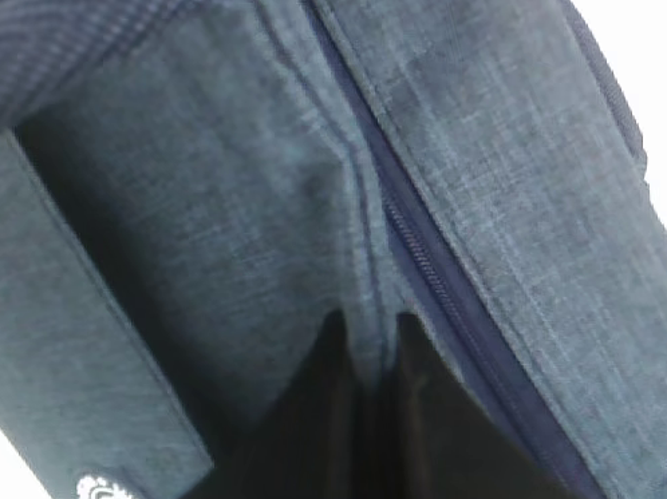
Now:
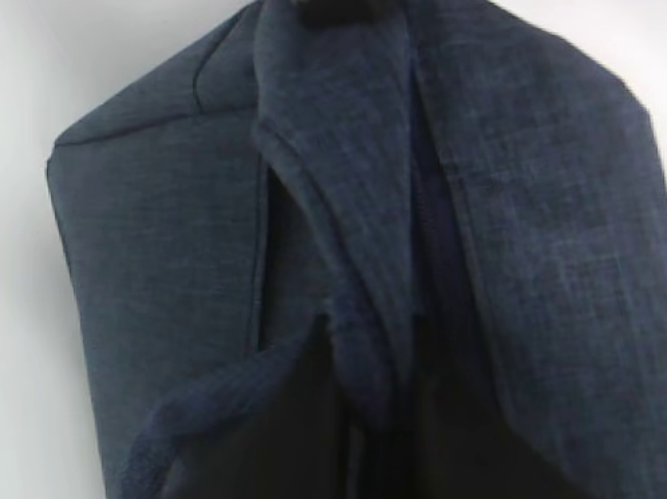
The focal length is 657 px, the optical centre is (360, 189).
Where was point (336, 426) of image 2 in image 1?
on the gripper
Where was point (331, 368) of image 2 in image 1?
on the gripper
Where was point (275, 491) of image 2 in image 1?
on the gripper
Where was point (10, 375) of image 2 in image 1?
out of view
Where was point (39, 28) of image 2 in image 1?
out of view
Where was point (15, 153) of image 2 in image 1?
out of view
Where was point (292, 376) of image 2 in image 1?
on the gripper
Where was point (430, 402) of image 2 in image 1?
on the gripper
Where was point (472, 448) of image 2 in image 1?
on the gripper
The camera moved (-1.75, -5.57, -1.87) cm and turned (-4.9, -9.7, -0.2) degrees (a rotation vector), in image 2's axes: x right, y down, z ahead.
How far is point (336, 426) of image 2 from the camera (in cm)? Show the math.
Match in image 1: it moves with the camera, so can't triangulate
Depth ~ 8.4 cm
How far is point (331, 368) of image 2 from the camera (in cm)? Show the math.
Match in image 1: it moves with the camera, so can't triangulate
Depth ~ 9.6 cm
